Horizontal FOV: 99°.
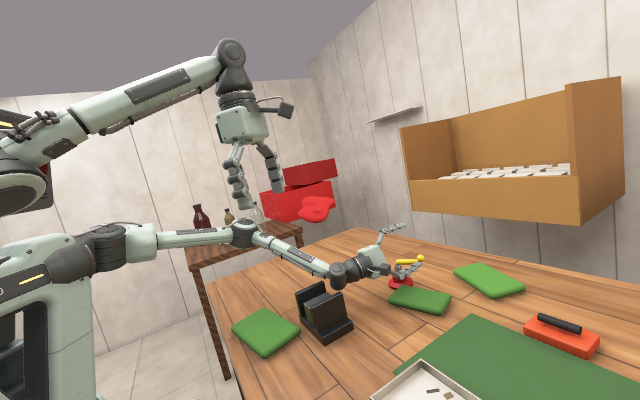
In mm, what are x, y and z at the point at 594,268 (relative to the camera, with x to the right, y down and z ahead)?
(1345, 336, 1340)

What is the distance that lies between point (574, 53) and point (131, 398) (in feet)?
9.612

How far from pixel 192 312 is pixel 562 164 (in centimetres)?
284.8

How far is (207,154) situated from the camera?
98.12 inches

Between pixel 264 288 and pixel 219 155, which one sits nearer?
pixel 264 288

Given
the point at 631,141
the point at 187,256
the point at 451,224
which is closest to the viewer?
the point at 631,141

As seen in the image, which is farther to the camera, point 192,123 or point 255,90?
point 255,90

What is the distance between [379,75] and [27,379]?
2.394m

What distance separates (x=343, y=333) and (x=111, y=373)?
214.4 centimetres

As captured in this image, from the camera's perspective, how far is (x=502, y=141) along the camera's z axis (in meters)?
1.485

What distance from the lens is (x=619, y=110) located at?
107.6 centimetres

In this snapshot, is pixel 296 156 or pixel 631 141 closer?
pixel 631 141

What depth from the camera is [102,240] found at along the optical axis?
628 mm

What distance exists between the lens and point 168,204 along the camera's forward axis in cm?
235.8

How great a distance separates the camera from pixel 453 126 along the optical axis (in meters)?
1.704

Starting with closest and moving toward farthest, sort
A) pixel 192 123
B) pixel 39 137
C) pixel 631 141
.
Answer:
1. pixel 39 137
2. pixel 631 141
3. pixel 192 123

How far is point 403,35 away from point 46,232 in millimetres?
2932

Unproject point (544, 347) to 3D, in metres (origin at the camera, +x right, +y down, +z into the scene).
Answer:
(0.426, 0.280, 0.518)

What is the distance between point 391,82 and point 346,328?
1.955 m

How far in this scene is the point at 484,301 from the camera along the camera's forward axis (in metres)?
0.692

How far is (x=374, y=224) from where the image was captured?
2.777 metres

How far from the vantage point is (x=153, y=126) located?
7.494 feet

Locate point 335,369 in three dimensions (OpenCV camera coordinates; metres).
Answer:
(0.033, 0.358, 0.578)
